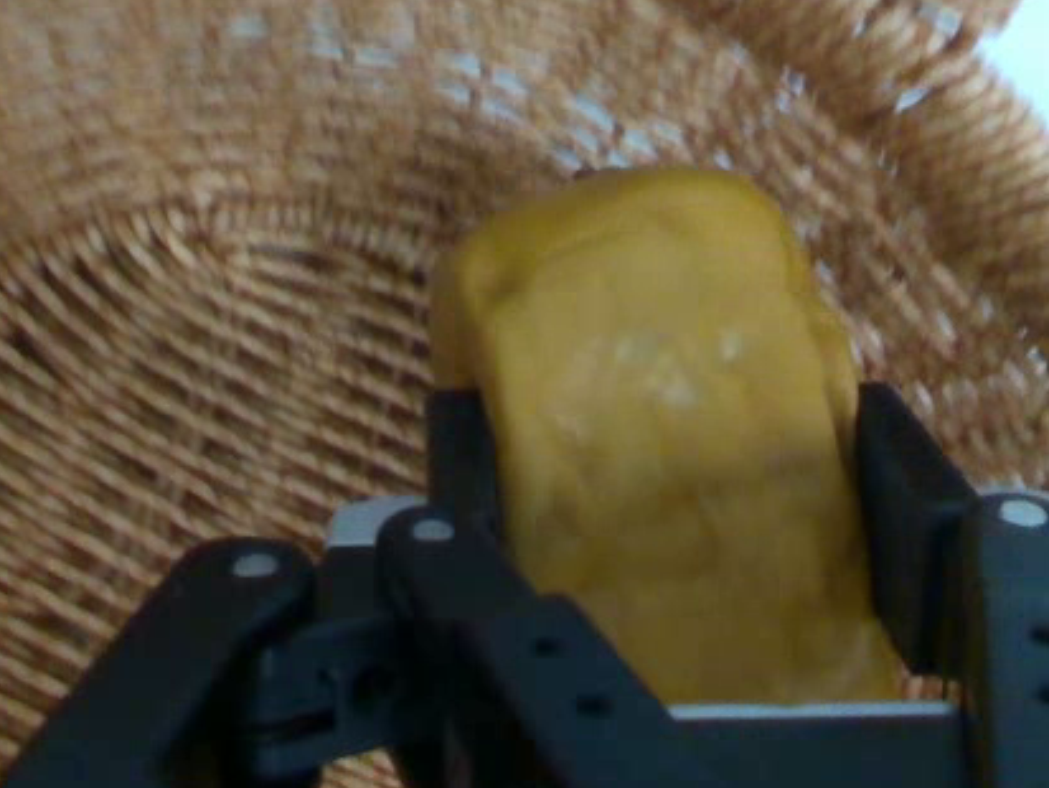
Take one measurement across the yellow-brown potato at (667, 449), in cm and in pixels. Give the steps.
Real span ≈ 4.3 cm
Edges: (502, 477), (855, 418)
Span in pixels = √((855 - 502)² + (477 - 418)²) = 358 px
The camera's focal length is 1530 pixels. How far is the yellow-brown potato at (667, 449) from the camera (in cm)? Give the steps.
Depth = focal length × real span / span in pixels = 1530 × 4.3 / 358 = 18.4 cm
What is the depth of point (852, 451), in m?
0.178
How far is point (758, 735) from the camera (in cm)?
11.5
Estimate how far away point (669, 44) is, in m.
0.225
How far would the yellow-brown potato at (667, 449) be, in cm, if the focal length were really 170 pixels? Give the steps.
Depth = focal length × real span / span in pixels = 170 × 4.3 / 358 = 2.0 cm
